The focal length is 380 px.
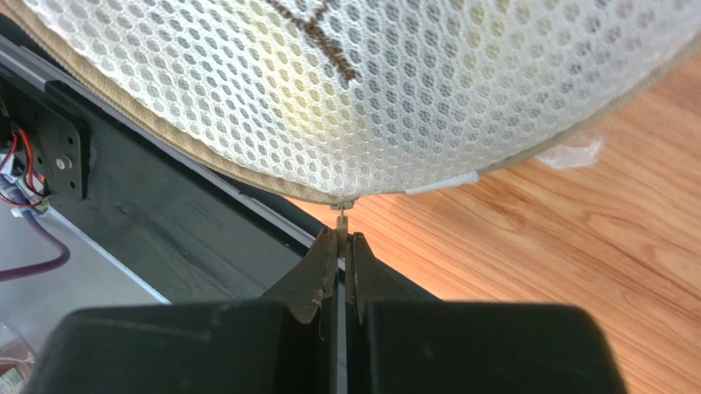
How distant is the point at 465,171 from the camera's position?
4.52 inches

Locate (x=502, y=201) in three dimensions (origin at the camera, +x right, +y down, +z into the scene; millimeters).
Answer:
(64, 2, 159)

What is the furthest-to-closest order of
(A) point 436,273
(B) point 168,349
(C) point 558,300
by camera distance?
1. (A) point 436,273
2. (C) point 558,300
3. (B) point 168,349

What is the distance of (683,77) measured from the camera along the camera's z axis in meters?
0.120

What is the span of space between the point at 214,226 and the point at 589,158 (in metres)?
0.209

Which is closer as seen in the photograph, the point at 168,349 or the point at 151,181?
the point at 168,349

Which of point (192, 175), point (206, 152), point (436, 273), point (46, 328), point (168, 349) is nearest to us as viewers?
point (168, 349)

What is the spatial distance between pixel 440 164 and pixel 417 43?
0.126 feet

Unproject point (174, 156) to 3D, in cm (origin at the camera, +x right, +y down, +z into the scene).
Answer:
(-11.8, -2.8, 24.9)

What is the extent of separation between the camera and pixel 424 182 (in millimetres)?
121

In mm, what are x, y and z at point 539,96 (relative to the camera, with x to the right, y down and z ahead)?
(48, -26, 96)

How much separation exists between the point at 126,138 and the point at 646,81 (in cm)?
27.8

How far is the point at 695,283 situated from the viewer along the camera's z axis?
0.455ft

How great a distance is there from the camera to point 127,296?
1.068 ft

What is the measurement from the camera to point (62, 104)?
0.268m

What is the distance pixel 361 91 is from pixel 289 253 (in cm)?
14.6

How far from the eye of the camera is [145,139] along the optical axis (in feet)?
0.837

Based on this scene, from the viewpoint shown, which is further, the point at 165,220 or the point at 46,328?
the point at 46,328

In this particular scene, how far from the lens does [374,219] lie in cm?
19.1

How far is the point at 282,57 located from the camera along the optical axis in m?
0.092

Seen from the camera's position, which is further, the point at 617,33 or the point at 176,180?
the point at 176,180

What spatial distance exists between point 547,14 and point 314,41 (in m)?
0.053

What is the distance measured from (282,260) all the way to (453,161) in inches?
5.65
